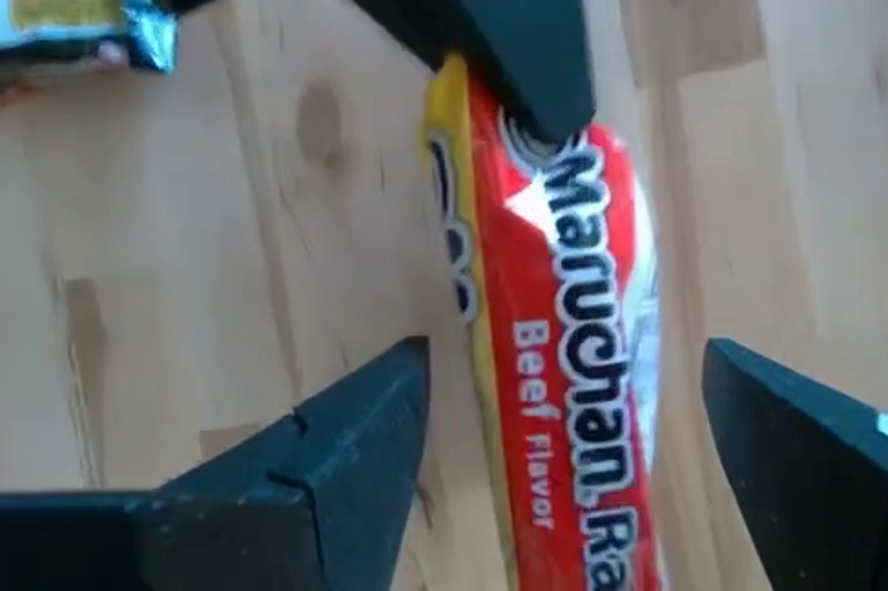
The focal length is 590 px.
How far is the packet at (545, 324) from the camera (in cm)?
9.3
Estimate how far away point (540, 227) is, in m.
0.090
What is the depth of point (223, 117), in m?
0.214
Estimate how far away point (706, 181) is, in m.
0.196
